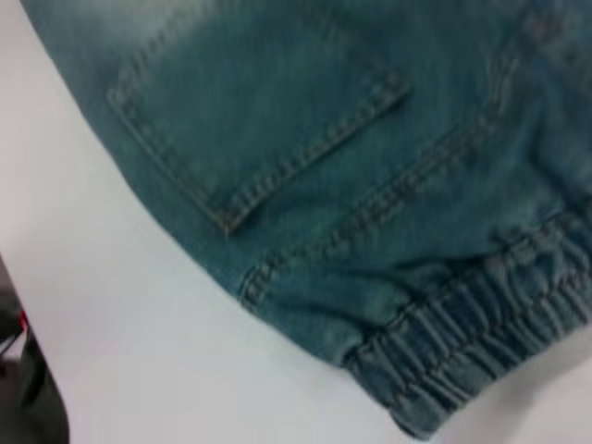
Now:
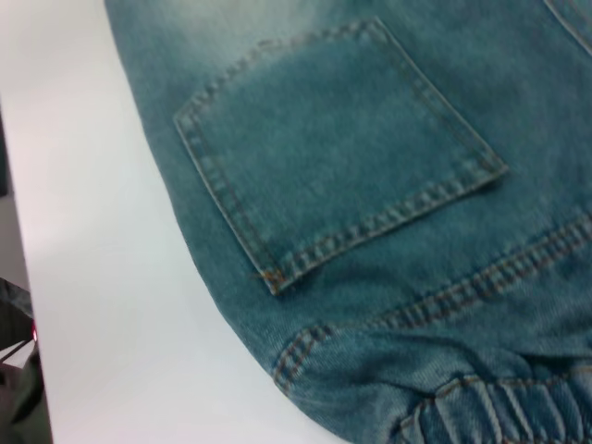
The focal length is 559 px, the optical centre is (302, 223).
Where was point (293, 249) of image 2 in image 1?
[237, 191]
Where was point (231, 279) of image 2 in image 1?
[188, 229]
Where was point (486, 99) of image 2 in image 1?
[382, 28]
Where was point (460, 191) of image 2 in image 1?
[372, 113]
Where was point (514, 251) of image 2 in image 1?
[424, 154]
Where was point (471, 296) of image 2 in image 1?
[394, 200]
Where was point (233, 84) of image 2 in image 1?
[155, 56]
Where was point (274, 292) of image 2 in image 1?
[228, 232]
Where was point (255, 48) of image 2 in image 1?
[170, 18]
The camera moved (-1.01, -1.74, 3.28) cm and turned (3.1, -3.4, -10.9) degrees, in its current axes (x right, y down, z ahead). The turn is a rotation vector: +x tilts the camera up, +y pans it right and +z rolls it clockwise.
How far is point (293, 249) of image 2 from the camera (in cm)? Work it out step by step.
In image 1: (237, 191)
Lens distortion: small
With the camera's turn undone = (237, 191) rotated by (-3.1, 3.4, 10.9) degrees = (275, 213)
Disparity in y = 213 - 249 = -36 px
Pixels from centre = 213 - 223 = -10 px
Depth = (focal length × move down - pixels from centre × move ahead) / disparity = (559 × (-1.74) - (-10) × 3.28) / (-36) = (-972.66 - (-32.8)) / (-36) = -939.86 / (-36) = 26.1 cm
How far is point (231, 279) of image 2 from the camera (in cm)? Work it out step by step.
In image 1: (188, 229)
Lens distortion: small
With the camera's turn undone = (188, 229) rotated by (-3.1, 3.4, 10.9) degrees = (220, 241)
Disparity in y = 241 - 279 = -38 px
Pixels from centre = 241 - 223 = 18 px
Depth = (focal length × move down - pixels from centre × move ahead) / disparity = (559 × (-1.74) - 18 × 3.28) / (-38) = (-972.66 - 59.04) / (-38) = -1031.7 / (-38) = 27.2 cm
